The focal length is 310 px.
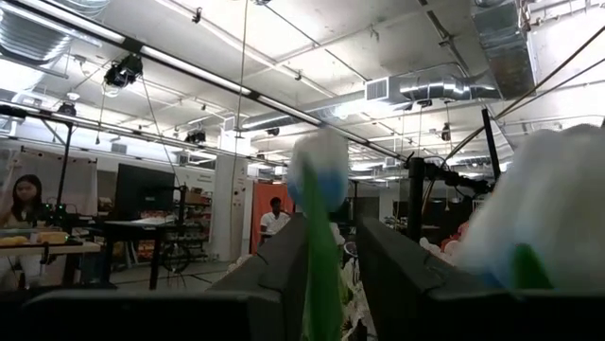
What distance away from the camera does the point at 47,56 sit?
329.5 cm

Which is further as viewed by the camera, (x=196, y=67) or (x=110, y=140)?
(x=110, y=140)

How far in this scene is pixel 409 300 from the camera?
2.53 inches

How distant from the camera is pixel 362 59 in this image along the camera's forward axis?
3755mm

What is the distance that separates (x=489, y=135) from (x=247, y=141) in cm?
532.9

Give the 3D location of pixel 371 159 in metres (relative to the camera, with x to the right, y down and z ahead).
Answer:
(1.226, -0.254, 5.642)

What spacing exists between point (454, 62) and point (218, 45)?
9.207 ft

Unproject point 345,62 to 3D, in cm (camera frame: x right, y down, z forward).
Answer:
(50.0, -138.4, 380.6)

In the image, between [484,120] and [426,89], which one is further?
[426,89]

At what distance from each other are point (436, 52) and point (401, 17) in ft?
2.588

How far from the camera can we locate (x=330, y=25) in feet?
10.432

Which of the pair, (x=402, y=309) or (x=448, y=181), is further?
(x=448, y=181)

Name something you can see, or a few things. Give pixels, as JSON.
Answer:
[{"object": "bud", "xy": [321, 175]}]

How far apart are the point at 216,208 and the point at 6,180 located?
9.875ft

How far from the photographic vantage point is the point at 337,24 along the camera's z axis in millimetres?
3162

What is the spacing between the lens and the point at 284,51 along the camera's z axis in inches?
142.04

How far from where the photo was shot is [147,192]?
3.040 meters

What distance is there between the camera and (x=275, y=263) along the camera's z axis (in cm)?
6.9
